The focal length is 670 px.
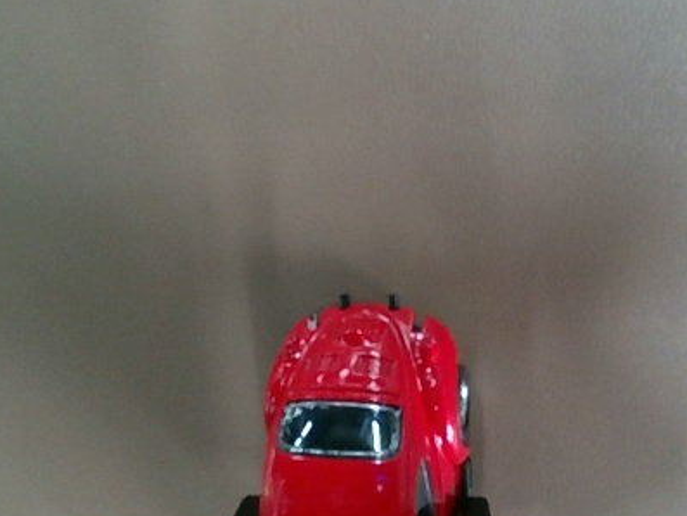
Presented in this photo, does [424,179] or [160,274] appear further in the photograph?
[160,274]

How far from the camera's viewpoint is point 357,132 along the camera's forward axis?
6.00 inches

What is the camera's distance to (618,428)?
14.3 cm

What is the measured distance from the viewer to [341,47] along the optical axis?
0.493 ft

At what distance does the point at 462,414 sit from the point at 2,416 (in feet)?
0.464

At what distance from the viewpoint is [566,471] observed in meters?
0.149

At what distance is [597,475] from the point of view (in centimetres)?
14.7

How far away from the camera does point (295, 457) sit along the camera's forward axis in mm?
131

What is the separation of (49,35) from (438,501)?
146 millimetres

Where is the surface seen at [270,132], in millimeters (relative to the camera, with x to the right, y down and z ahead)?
(-17, -29, 160)

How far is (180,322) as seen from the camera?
17.9 centimetres

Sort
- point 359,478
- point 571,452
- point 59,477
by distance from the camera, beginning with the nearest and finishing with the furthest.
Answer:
point 359,478
point 571,452
point 59,477

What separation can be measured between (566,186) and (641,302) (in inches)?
1.16

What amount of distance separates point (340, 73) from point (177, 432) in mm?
105

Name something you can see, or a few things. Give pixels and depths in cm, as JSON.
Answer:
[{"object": "toy", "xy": [364, 464], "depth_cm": 12.7}]

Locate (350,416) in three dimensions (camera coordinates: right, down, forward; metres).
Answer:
(0.002, 0.031, 0.129)

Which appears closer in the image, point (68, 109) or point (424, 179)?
point (424, 179)

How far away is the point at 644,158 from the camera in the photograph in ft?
0.433
